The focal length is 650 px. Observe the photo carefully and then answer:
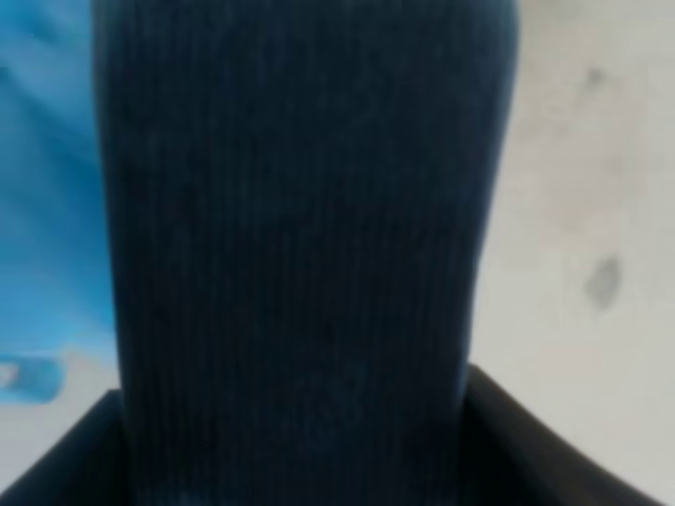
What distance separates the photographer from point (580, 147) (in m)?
0.279

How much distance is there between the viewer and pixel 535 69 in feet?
0.866

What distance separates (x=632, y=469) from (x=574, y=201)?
0.151m

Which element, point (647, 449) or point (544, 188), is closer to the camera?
point (544, 188)

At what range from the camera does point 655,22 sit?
10.72 inches

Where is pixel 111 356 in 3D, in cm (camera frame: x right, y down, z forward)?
(-8.9, 3.4, 24.8)

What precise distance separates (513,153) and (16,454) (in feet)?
0.762

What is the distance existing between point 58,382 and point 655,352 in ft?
0.890

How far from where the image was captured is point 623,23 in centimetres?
26.9

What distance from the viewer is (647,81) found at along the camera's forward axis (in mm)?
279

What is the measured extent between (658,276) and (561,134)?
0.090 metres

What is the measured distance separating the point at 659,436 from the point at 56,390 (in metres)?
0.289

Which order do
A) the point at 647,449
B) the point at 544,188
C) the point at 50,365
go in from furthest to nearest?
the point at 647,449 > the point at 544,188 > the point at 50,365

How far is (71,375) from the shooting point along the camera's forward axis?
0.249 metres

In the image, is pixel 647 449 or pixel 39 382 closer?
pixel 39 382

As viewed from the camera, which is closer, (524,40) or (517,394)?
(524,40)

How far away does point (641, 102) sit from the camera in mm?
281

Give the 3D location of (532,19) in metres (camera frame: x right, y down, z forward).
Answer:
(0.074, -0.098, 0.258)

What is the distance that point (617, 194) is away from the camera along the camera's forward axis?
29.1 centimetres

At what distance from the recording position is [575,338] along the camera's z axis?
306mm

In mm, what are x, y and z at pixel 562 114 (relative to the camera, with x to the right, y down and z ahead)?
(91, -64, 273)

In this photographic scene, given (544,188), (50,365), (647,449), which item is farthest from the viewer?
(647,449)
